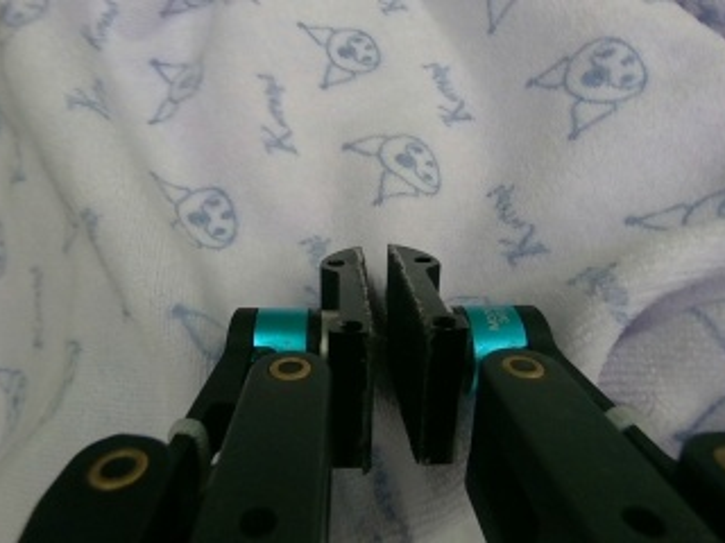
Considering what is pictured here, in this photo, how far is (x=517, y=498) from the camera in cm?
6.5

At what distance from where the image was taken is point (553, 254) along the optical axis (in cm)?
12.1

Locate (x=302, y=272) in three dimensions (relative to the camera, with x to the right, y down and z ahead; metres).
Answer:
(-0.016, 0.000, 0.131)

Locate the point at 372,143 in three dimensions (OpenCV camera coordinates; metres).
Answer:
(0.003, -0.038, 0.146)

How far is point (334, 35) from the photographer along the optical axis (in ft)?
0.539

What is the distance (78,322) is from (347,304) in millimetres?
83

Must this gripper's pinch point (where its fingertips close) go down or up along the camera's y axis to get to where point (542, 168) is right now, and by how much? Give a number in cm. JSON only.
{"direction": "up", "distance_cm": 3.4}

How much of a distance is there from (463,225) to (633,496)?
0.298 feet

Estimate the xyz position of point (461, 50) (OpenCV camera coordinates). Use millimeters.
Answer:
(32, -72, 164)

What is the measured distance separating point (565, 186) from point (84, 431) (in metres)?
0.131

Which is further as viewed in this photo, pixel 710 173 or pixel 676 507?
pixel 710 173

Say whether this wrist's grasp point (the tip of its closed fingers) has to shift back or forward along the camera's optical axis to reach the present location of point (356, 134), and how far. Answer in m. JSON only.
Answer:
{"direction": "forward", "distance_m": 0.036}

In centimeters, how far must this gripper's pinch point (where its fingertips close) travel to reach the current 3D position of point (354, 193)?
4.0

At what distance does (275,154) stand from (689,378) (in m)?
0.112

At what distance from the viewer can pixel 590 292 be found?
105mm

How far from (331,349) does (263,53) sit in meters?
0.120

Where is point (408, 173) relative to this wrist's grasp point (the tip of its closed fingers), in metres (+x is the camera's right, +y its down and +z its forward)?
(0.013, -0.034, 0.028)

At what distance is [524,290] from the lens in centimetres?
12.0

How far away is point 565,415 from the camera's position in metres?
0.063

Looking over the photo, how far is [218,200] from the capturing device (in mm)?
137

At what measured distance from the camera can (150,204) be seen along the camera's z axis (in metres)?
0.131

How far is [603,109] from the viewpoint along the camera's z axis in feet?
0.465

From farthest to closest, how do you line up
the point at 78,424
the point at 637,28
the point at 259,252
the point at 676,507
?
the point at 637,28
the point at 259,252
the point at 78,424
the point at 676,507

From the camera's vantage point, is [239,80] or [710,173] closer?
[710,173]

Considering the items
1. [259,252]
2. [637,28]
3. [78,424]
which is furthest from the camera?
[637,28]

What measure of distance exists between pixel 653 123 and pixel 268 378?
0.423 feet
